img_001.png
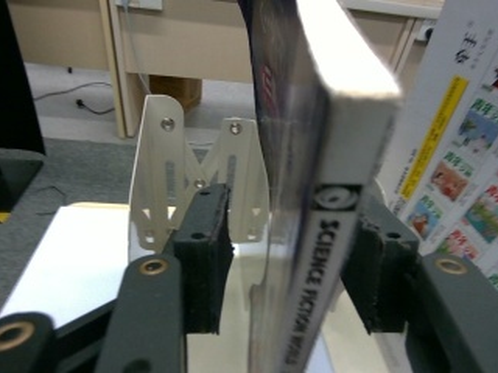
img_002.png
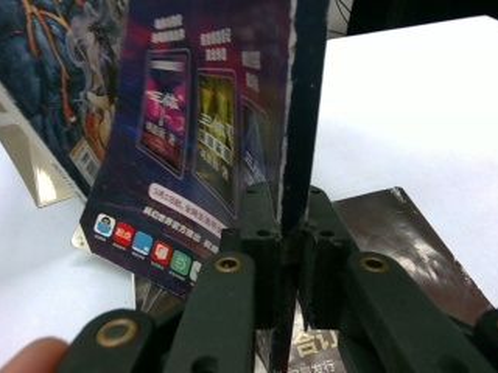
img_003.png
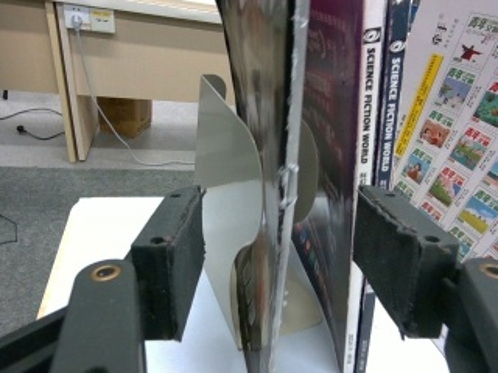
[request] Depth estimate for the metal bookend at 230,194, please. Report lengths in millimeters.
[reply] 228
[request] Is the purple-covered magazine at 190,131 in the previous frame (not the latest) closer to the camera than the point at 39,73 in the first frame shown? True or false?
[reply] True
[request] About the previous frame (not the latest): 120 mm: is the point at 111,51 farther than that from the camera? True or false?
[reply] True
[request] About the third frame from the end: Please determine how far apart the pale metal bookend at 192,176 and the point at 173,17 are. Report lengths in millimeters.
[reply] 1225
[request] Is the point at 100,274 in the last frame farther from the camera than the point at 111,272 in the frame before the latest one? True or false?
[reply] False
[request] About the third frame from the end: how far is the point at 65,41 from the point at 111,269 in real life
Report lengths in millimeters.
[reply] 1359
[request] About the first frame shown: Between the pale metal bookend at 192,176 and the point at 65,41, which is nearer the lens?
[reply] pale metal bookend at 192,176
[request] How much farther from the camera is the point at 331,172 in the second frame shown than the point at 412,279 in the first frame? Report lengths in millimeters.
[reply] 214
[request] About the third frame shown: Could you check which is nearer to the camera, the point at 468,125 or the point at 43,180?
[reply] point at 468,125
